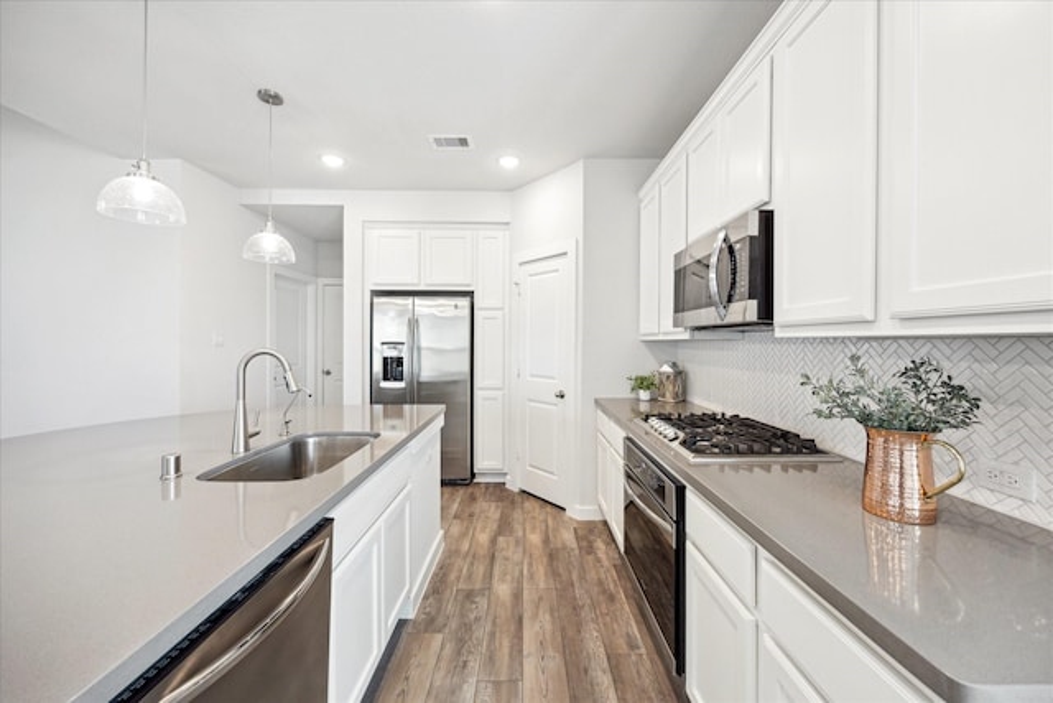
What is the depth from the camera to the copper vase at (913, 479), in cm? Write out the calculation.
Opposite edges: (863, 475), (965, 475)
True size across the line of sight ~ 22.9 cm
Apparent size = 965 - 863 = 102 px
Focal length ~ 450 px
Distance from the camera = focal length * true size / apparent size = 450 * 22.9 / 102 = 101.0 cm
